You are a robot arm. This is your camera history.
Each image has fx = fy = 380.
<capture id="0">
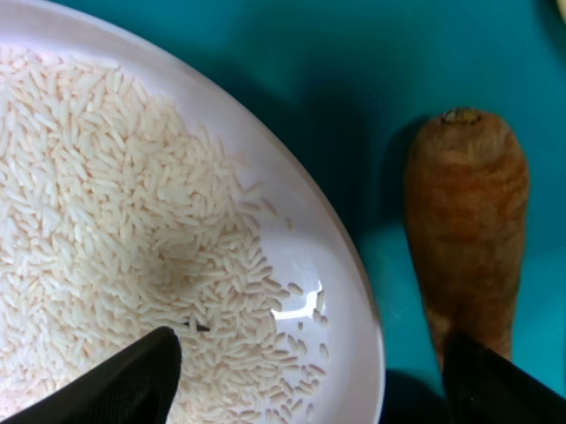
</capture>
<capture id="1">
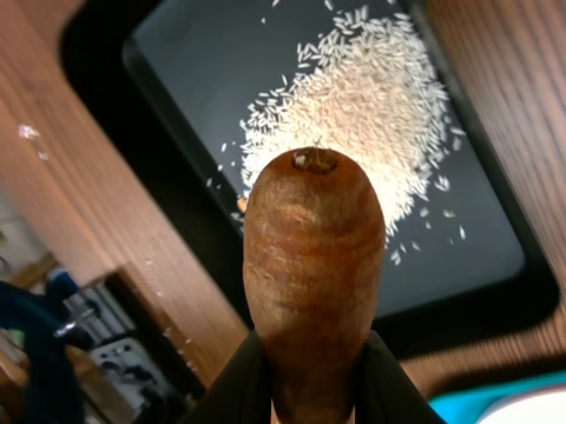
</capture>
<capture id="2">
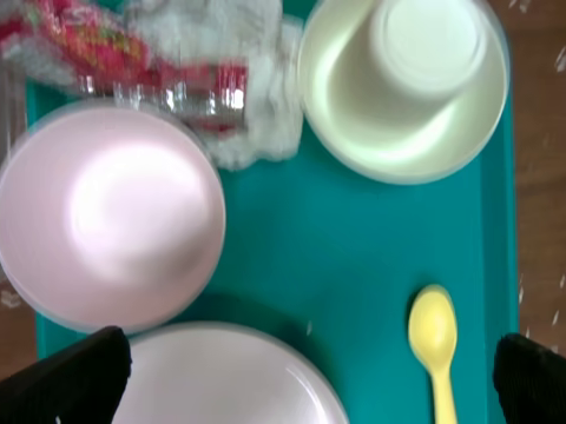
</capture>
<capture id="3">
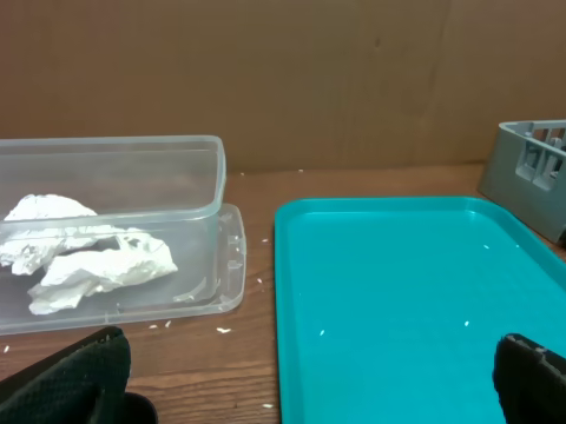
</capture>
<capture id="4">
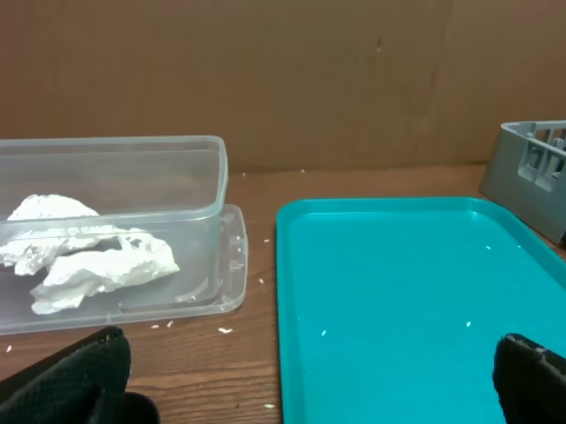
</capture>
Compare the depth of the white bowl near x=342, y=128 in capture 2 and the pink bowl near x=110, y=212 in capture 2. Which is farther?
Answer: The pink bowl
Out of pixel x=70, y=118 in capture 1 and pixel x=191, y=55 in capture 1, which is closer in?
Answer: Pixel x=191, y=55 in capture 1
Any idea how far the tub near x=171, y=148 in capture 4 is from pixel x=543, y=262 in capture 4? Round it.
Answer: 0.43 meters
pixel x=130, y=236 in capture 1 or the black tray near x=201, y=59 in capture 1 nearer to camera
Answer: The black tray near x=201, y=59 in capture 1
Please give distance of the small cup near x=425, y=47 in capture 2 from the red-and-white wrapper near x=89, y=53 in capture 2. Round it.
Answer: 0.18 meters
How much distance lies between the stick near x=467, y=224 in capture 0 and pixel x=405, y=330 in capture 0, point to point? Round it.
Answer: 0.05 meters
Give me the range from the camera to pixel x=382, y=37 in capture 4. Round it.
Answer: 0.54 meters
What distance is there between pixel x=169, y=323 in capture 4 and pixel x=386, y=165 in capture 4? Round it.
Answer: 0.45 meters
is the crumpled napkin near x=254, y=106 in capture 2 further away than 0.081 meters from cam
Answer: Yes
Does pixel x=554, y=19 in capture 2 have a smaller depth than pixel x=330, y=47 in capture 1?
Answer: No
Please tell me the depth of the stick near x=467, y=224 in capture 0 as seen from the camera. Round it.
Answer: 0.08 meters
